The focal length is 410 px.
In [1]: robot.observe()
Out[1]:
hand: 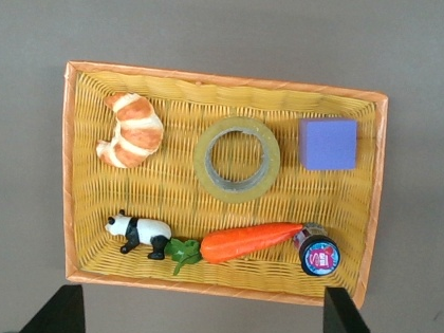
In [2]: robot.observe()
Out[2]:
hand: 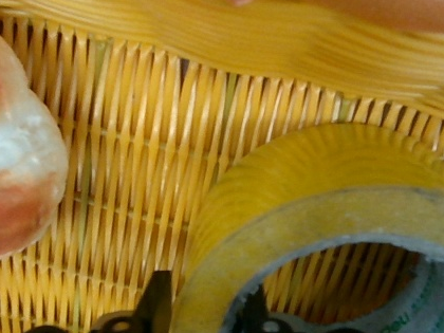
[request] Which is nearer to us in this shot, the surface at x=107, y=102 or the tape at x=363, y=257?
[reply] The surface at x=107, y=102
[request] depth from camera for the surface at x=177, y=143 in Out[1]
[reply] About 56.8cm
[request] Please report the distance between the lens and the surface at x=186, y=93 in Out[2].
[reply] About 14.5cm
